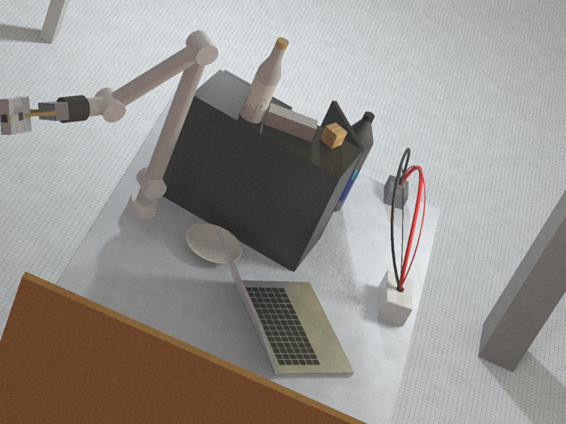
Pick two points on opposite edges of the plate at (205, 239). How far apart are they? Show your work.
Actual span ≈ 15.1 cm
Edges: (186, 230), (240, 256)
Span in pixels = √((240 - 186)² + (256 - 230)²) = 60 px
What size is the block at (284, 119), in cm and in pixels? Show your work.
Actual span ≈ 13.1 cm
Edges: (266, 113), (315, 131)
Span in pixels = √((315 - 266)² + (131 - 113)²) = 52 px
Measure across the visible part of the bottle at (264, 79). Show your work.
Actual span ≈ 5.5 cm
Edges: (255, 75), (276, 84)
Span in pixels = √((276 - 255)² + (84 - 75)²) = 23 px
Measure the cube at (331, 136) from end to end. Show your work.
Actual span ≈ 5.7 cm
Edges: (326, 144), (340, 126)
Span in pixels = √((340 - 326)² + (144 - 126)²) = 23 px
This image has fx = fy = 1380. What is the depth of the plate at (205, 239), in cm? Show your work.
Distance from the camera = focal length · actual span / span in pixels = 1380 · 15.1 / 60 = 347.3 cm
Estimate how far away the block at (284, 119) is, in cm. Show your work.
Distance from the camera = focal length · actual span / span in pixels = 1380 · 13.1 / 52 = 347.7 cm
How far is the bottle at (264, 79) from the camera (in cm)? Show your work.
Distance from the camera = focal length · actual span / span in pixels = 1380 · 5.5 / 23 = 330.0 cm
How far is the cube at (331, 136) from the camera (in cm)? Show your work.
Distance from the camera = focal length · actual span / span in pixels = 1380 · 5.7 / 23 = 342.0 cm
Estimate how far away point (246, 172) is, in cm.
348.0
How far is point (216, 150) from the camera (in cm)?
348.4
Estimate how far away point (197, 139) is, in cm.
349.3
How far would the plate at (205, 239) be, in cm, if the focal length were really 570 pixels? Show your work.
Distance from the camera = focal length · actual span / span in pixels = 570 · 15.1 / 60 = 143.4 cm
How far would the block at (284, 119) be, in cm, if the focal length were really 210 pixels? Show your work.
Distance from the camera = focal length · actual span / span in pixels = 210 · 13.1 / 52 = 52.9 cm
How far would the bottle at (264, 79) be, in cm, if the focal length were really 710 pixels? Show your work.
Distance from the camera = focal length · actual span / span in pixels = 710 · 5.5 / 23 = 169.8 cm
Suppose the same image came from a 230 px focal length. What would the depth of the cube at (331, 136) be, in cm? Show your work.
Distance from the camera = focal length · actual span / span in pixels = 230 · 5.7 / 23 = 57.0 cm
